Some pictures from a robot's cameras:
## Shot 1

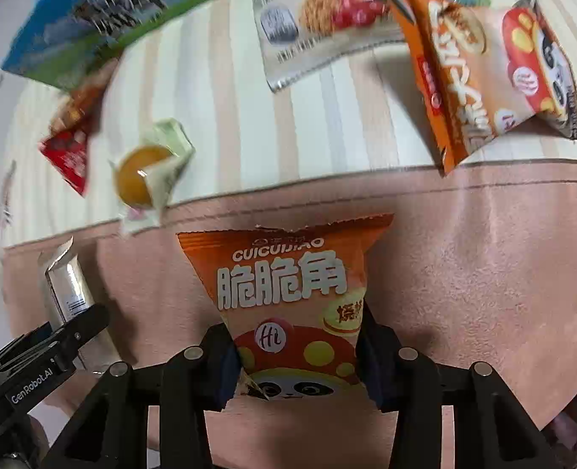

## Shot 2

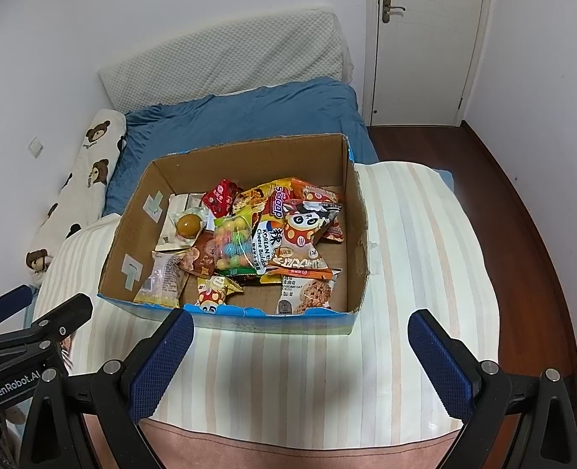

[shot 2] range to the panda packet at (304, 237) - 12 inches.
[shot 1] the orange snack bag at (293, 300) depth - 3 inches.
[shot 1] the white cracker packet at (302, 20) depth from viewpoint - 4 inches.
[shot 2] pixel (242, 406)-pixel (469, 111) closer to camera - Pixel (242, 406).
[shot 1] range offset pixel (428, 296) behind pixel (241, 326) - 1 inch.
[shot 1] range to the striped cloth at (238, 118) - 5 inches.
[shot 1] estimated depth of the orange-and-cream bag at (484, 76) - 3 inches.
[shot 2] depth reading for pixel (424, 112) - 63 inches.
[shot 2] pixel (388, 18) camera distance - 41 inches.
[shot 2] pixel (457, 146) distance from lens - 61 inches.
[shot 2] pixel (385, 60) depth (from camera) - 51 inches.
